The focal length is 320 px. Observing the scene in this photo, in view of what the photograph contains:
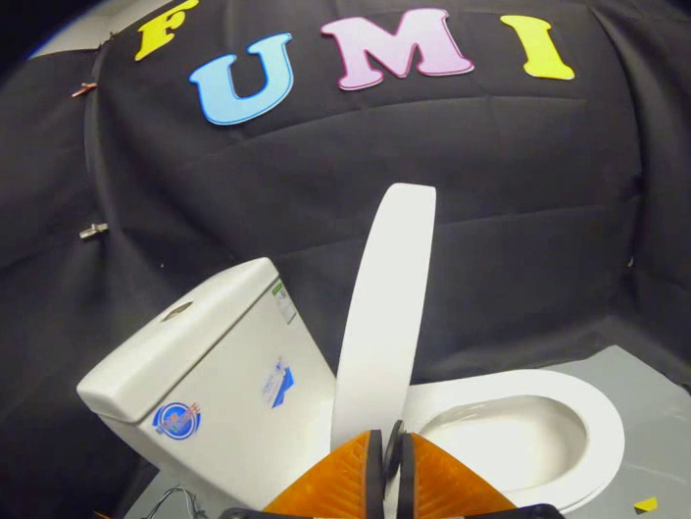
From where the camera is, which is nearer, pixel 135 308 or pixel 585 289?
pixel 585 289

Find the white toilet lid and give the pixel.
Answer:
[383, 310]

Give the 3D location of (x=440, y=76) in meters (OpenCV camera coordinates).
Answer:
(0.208, -0.538, 0.655)

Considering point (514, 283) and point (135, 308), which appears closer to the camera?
point (514, 283)

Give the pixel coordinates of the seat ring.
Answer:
(589, 427)

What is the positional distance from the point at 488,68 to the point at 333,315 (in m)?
0.894

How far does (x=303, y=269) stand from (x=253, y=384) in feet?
1.778

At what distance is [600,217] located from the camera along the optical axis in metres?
0.706

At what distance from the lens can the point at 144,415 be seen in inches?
7.71

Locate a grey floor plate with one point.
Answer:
(678,447)

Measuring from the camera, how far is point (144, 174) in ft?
2.762

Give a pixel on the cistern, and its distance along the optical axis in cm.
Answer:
(217, 368), 29.3 cm

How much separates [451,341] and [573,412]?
586 millimetres

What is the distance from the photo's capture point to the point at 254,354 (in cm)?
35.6

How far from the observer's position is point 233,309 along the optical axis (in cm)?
35.5

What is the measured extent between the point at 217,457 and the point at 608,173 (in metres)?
1.090

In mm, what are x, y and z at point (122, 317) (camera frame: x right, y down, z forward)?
(-787, 188, 903)

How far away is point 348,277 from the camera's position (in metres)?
0.850

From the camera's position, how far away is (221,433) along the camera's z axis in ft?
0.844

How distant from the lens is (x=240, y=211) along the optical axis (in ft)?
2.714
